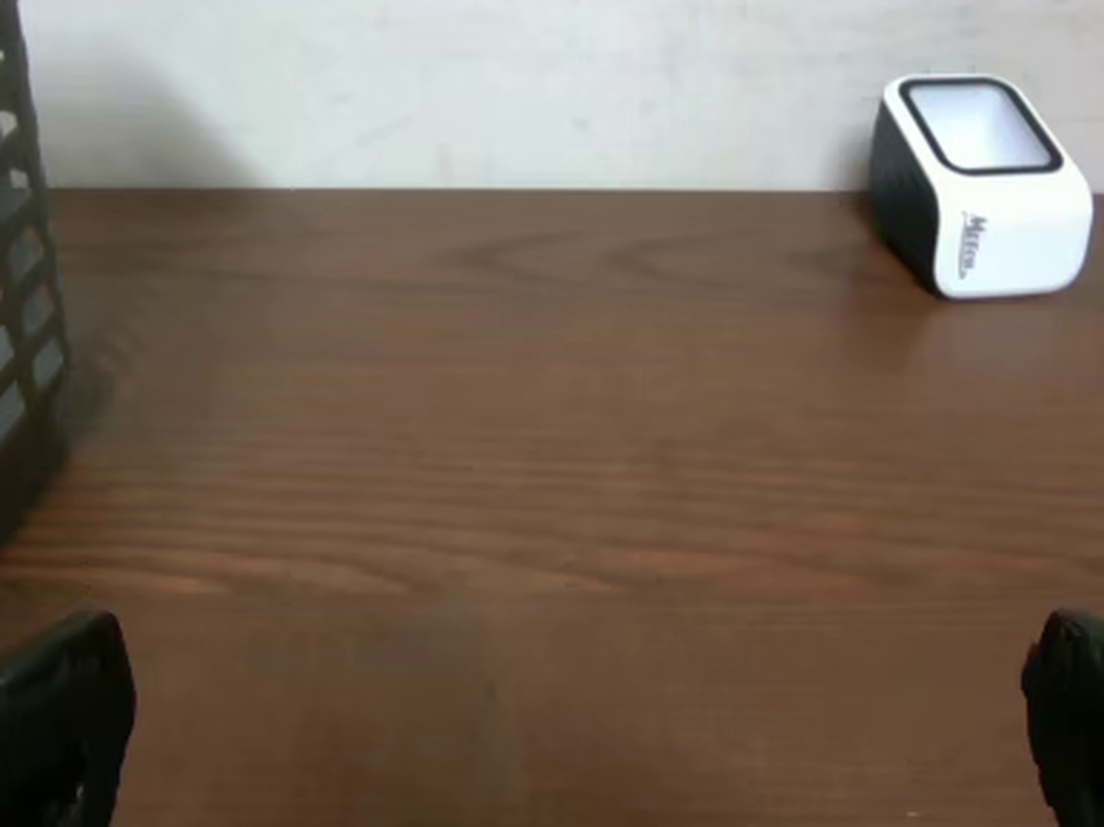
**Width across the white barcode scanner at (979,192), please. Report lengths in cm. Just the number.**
11.9

